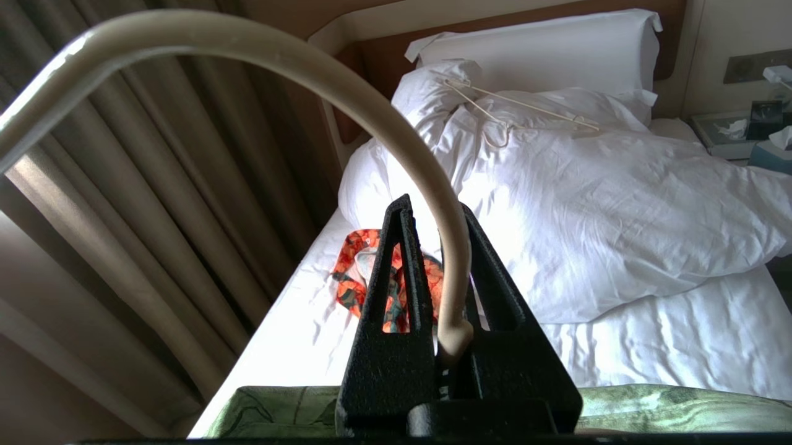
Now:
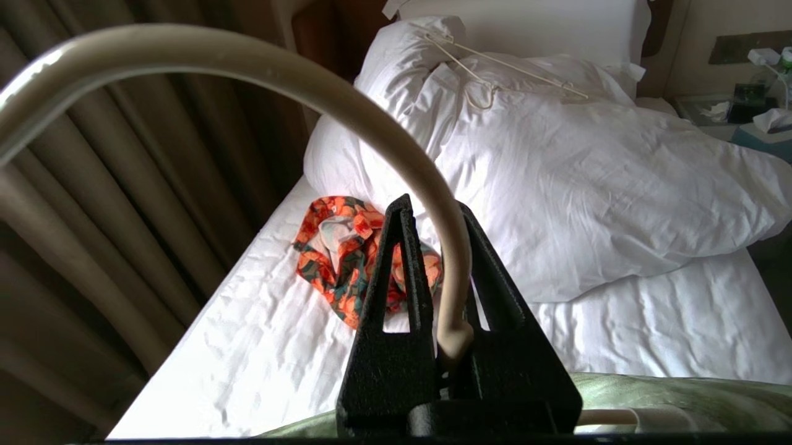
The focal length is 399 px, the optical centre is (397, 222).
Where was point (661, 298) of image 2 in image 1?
[679, 317]
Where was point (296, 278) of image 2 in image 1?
[335, 305]
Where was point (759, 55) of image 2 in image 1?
[774, 72]
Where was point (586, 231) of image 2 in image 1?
[600, 256]
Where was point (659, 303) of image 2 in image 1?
[676, 322]
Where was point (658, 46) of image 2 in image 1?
[670, 69]
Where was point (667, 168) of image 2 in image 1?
[676, 194]
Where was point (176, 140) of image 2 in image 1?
[222, 180]
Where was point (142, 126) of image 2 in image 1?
[194, 170]
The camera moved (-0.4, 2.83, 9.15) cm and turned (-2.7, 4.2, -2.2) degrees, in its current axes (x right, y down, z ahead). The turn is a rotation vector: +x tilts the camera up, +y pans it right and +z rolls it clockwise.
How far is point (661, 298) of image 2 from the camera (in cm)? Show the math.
Same point in image 1: (679, 317)
Lens distortion: small
Without the rotation = (679, 317) rotated by (2.7, -4.2, 2.2) degrees = (631, 303)
Disparity in x = 631 - 661 = -30 px
Pixels from centre = 631 - 397 = 234 px
Depth = (focal length · move right - pixels from centre · move ahead) / disparity = (399 · (-0.4) - 234 · 9.15) / (-30) = (-159.6 - 2141.1) / (-30) = -2300.7 / (-30) = 76.7 cm
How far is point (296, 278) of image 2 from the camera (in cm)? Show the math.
Same point in image 1: (335, 305)
Lens distortion: small
Without the rotation = (335, 305) rotated by (2.7, -4.2, 2.2) degrees = (302, 284)
Disparity in x = 302 - 296 = 6 px, too small to triangulate
Estimated depth ≈ 97.0 cm
